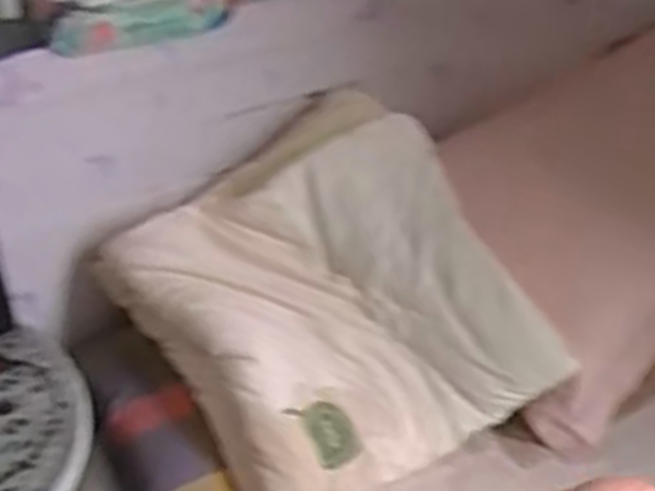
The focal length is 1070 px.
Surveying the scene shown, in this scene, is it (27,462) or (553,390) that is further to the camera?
(553,390)

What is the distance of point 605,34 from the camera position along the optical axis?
171.7 cm

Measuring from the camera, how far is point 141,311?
1.337m

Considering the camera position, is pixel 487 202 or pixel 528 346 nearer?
pixel 528 346

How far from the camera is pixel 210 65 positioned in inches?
55.83

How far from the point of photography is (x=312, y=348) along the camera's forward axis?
49.50 inches

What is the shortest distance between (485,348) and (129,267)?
449 mm

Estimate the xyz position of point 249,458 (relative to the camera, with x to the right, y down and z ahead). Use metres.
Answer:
(-0.090, 0.247, 1.247)

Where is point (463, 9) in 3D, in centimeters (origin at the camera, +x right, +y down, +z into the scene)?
(20.4, -35.3, 160.8)

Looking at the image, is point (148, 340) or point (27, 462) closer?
point (27, 462)

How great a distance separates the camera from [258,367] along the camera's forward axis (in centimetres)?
120.3

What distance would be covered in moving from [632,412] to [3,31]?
36.28 inches

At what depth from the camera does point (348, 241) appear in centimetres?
136.1

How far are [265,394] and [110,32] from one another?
48.2cm

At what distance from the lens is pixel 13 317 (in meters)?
1.351

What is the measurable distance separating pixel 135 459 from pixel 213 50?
0.535m

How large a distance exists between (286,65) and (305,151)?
17.6 cm

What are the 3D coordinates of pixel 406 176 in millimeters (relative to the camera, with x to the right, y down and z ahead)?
(101, -88, 1372)

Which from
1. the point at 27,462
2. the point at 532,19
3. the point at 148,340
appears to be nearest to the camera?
the point at 27,462

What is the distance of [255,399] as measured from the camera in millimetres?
1213

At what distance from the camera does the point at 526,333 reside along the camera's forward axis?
1294 millimetres

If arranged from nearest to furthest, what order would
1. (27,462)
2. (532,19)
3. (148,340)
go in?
(27,462), (148,340), (532,19)

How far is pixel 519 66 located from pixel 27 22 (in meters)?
0.744
